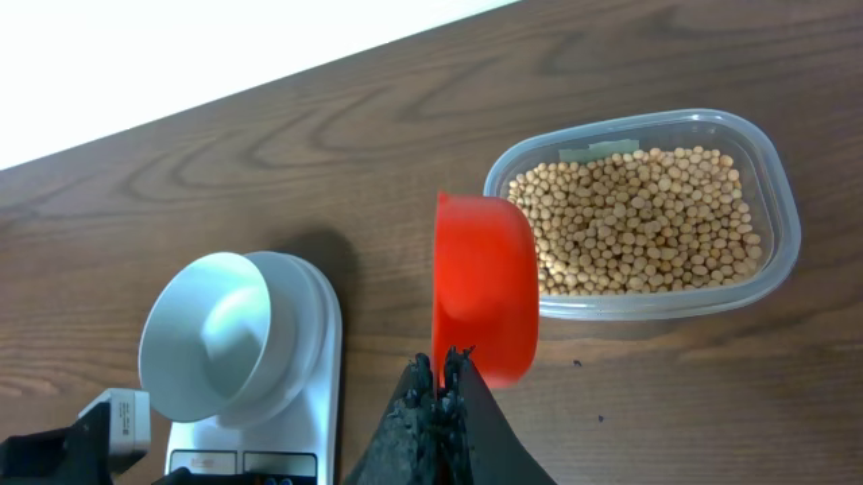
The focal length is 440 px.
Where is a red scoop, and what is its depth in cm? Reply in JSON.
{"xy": [487, 294], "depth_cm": 11.1}
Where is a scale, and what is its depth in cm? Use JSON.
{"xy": [271, 439], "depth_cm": 32.7}
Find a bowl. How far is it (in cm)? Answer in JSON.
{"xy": [217, 342], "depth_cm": 35.6}
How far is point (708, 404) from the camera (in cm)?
25.8
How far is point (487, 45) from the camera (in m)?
0.424
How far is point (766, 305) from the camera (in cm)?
26.7
